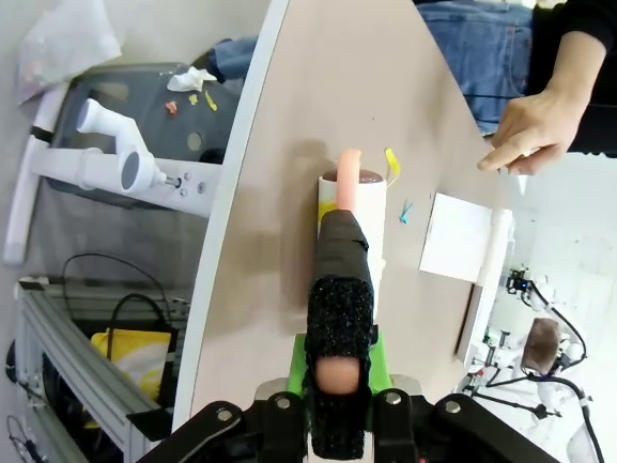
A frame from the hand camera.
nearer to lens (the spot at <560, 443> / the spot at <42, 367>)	the spot at <42, 367>
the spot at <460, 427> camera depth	3.3 inches
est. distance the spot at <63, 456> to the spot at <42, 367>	10.5 inches
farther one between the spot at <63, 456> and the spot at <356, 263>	the spot at <63, 456>
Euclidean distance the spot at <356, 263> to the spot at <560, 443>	162.8 inches
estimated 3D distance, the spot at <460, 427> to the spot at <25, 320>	39.4 inches
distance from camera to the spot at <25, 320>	29.6 inches
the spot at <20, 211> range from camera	30.1 inches
